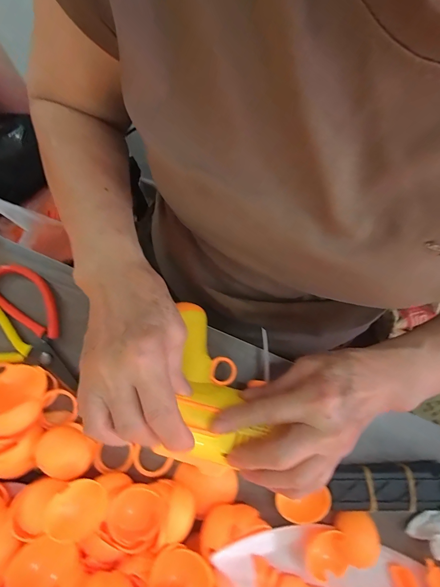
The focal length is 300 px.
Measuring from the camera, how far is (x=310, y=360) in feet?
0.765

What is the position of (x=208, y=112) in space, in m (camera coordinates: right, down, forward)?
(-0.006, -0.099, 0.164)

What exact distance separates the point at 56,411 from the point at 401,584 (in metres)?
0.326

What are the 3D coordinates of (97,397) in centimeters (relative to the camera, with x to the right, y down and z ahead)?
(-7.4, 6.3, 18.3)

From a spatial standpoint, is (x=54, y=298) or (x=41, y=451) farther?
(x=54, y=298)

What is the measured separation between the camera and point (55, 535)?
0.213 meters

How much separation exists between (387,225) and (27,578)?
32.9 cm

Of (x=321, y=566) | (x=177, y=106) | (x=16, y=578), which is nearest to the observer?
(x=177, y=106)

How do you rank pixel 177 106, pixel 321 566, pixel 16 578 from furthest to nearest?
pixel 321 566
pixel 16 578
pixel 177 106

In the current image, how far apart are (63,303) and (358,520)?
0.330m

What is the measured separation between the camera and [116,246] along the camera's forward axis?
214 millimetres

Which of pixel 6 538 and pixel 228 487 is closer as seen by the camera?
pixel 6 538

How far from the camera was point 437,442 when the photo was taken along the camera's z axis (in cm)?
29.3

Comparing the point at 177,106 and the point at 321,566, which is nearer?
the point at 177,106

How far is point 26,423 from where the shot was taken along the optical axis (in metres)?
0.251

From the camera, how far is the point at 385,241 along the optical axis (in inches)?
6.76

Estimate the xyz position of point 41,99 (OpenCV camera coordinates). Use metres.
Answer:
(-0.148, -0.161, 0.250)

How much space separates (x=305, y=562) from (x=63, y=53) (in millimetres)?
421

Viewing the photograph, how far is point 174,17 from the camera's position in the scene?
14.3 centimetres

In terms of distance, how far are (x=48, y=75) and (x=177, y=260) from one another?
0.592 feet

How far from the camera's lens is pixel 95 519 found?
22.1 centimetres

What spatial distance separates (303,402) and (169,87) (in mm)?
204

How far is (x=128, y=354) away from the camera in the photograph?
6.70 inches
